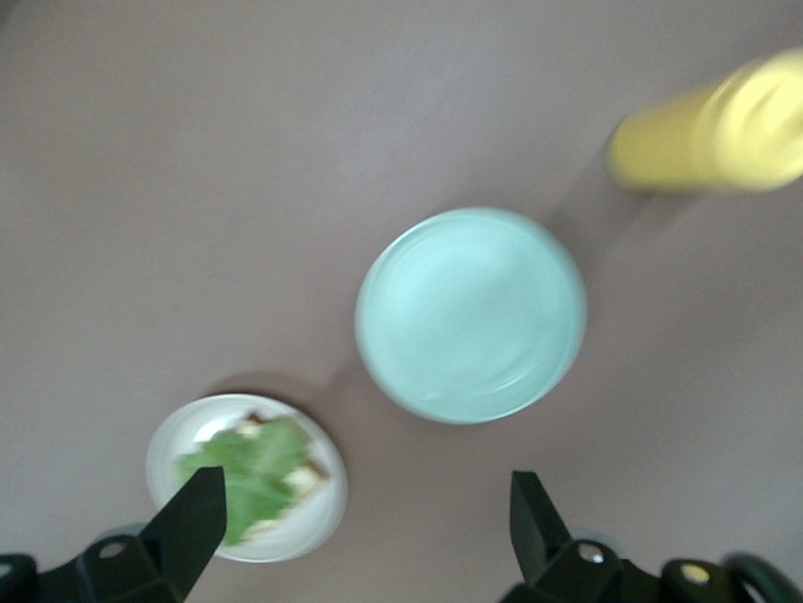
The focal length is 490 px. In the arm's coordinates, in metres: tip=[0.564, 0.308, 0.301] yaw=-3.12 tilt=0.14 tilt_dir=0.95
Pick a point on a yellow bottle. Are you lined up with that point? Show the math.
Yellow bottle: pixel (729, 135)
Where the gripper would land: (416, 293)
Error right in the picture ≈ 0.176 m
Error up in the picture ≈ 0.122 m
Picture right, in the arm's axes = (cos(yaw), sin(yaw)) = (cos(-3.12), sin(-3.12)) = (-1.000, -0.022)
Picture up, in the arm's axes = (-sin(yaw), cos(yaw)) = (0.022, -1.000)
Move = error right × picture right + error up × picture up = 0.176 × (-1.000, -0.022) + 0.122 × (0.022, -1.000) = (-0.173, -0.126) m
Goal = tip + move = (0.564, 0.308) + (-0.173, -0.126) = (0.391, 0.182) m
Length of the move = √((-0.173)² + (-0.126)²) = 0.214 m
Lined up (within 0.02 m)? 0.214 ≥ 0.02, so no
